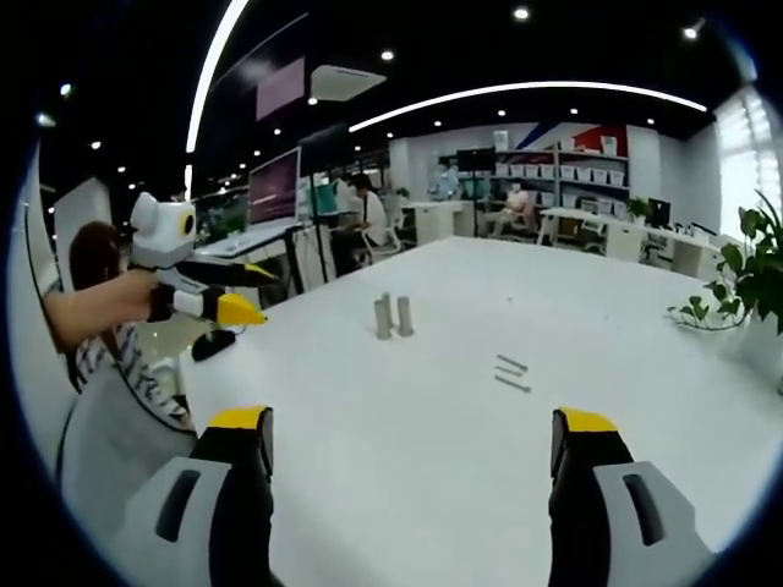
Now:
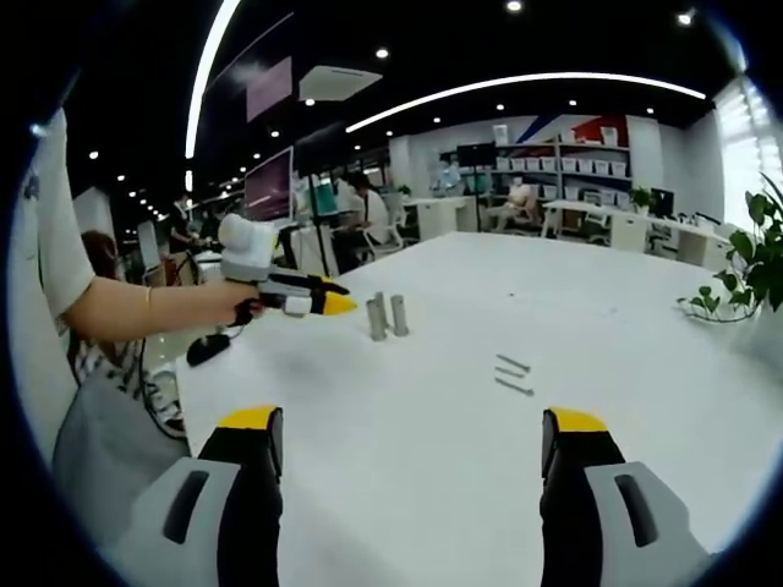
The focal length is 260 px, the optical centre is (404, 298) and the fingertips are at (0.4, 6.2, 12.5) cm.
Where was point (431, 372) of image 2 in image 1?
[434, 370]
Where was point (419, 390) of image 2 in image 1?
[423, 387]
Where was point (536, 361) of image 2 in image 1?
[532, 362]
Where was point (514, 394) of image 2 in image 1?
[513, 391]
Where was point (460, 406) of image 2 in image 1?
[463, 402]
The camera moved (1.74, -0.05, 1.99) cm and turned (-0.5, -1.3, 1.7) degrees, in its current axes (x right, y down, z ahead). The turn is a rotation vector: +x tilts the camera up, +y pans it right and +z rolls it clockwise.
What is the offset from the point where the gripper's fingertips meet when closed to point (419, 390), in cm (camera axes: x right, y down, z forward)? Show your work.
In image 1: (423, 387)
Lens distortion: too large to triangulate
Depth ≈ 29.4 cm
Right of the camera ≈ 1.7 cm
Down from the camera ≈ 10.9 cm
From the fingertips = (right, down, depth) - fingertips = (1.7, 10.9, 29.4) - (0.4, 6.2, 12.5) = (1.3, 4.7, 16.9) cm
Is that point where the fingertips would close? no
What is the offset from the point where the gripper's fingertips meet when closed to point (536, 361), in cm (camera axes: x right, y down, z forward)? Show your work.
In image 1: (532, 362)
Lens distortion: too large to triangulate
Depth ≈ 30.6 cm
Right of the camera ≈ 17.4 cm
Down from the camera ≈ 8.3 cm
From the fingertips = (right, down, depth) - fingertips = (17.4, 8.3, 30.6) - (0.4, 6.2, 12.5) = (17.0, 2.1, 18.1) cm
Is that point where the fingertips would close? no
